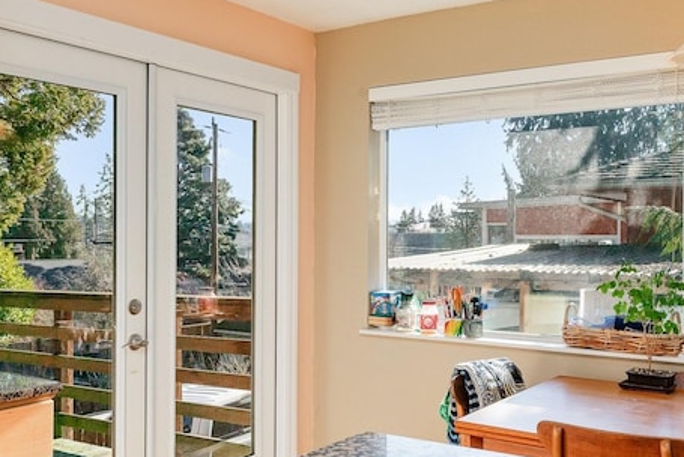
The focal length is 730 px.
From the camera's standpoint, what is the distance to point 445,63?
3.47 metres

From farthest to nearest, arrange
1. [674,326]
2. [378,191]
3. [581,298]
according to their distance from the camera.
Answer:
1. [378,191]
2. [581,298]
3. [674,326]

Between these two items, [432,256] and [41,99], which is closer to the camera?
[41,99]

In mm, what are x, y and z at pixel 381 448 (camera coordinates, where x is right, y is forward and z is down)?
(60, 1114, 339)

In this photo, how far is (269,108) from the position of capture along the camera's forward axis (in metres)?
3.73

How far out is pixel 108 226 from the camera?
9.81 ft

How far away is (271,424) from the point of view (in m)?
3.70

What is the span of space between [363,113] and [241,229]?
85 centimetres

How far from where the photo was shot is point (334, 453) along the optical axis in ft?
3.58

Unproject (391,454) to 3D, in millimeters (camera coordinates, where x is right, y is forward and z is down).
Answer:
(74, 1080, 338)

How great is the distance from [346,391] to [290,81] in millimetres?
1601

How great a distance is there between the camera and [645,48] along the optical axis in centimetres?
291

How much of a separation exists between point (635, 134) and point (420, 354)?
1.41 meters

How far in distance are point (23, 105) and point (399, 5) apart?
1680 mm

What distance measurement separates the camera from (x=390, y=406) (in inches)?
142

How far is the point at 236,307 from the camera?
140 inches

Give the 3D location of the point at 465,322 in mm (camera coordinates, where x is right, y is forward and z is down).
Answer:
(580, 3392, 442)

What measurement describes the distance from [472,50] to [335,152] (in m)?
0.89

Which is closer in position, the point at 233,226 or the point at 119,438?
the point at 119,438

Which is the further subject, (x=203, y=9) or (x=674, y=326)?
(x=203, y=9)

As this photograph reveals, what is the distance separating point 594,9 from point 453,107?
775 millimetres

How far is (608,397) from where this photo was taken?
2.49 m

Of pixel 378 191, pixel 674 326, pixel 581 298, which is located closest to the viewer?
pixel 674 326
